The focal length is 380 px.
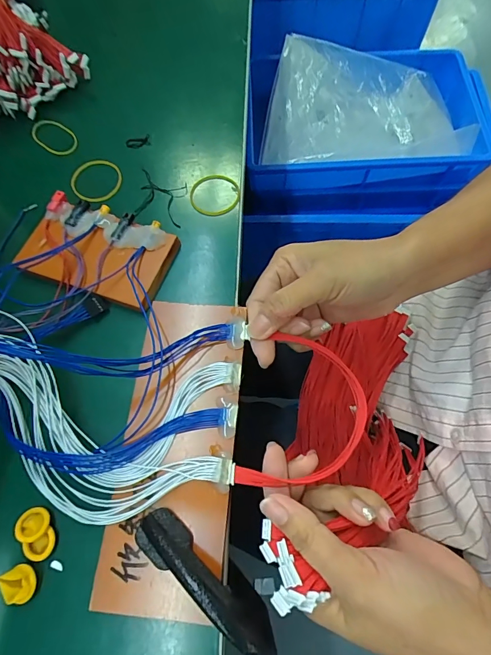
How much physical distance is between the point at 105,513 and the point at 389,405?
29.6 cm

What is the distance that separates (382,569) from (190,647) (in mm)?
119

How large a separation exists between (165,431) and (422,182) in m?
0.674

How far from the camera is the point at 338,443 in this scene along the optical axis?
0.372 metres

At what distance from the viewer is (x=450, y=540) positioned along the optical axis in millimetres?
314

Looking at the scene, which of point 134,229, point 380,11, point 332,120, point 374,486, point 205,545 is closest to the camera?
point 205,545

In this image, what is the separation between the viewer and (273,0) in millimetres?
913

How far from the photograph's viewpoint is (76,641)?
0.223 metres

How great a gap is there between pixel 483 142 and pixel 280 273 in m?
0.583

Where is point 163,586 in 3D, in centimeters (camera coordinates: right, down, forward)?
(-4.8, 15.1, 22.4)

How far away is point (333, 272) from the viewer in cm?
25.8

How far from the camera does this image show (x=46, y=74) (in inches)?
15.46

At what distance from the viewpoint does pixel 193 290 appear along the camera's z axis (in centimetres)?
31.1

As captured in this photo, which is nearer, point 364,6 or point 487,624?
point 487,624

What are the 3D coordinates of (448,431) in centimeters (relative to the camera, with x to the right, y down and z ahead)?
(17.8, 9.1, 33.6)

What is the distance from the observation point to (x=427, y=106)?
743 mm

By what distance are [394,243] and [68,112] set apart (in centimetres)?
37.5

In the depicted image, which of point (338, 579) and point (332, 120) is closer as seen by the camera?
point (338, 579)

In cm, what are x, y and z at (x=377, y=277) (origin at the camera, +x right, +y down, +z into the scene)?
(9.2, -3.5, 26.7)

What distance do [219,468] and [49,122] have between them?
38.1 centimetres

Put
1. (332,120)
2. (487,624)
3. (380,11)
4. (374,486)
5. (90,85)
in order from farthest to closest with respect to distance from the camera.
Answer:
(380,11)
(332,120)
(90,85)
(374,486)
(487,624)

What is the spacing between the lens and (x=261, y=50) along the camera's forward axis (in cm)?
73.6

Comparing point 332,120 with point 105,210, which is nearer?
point 105,210
